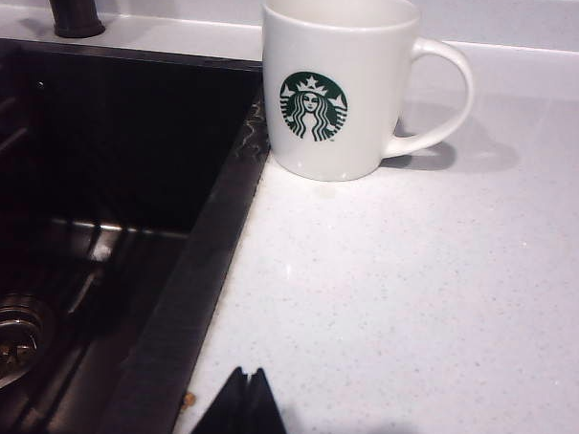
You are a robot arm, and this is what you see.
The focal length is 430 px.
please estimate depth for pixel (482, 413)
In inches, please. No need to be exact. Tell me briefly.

Pixel (482, 413) has a depth from the camera of 6 in.

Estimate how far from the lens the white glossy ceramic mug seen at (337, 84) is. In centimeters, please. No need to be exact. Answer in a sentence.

The range from the camera to the white glossy ceramic mug seen at (337, 84) is 22 cm.

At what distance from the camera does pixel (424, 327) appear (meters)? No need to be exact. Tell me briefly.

The depth of pixel (424, 327) is 0.19 m.

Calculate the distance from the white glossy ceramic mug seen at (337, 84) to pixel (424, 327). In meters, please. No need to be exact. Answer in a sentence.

Pixel (424, 327) lies at a distance from the white glossy ceramic mug seen at (337, 84) of about 0.13 m.

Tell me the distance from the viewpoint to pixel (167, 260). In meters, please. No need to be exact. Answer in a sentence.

Seen from the camera, pixel (167, 260) lies at a depth of 0.49 m.

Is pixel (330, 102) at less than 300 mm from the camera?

Yes

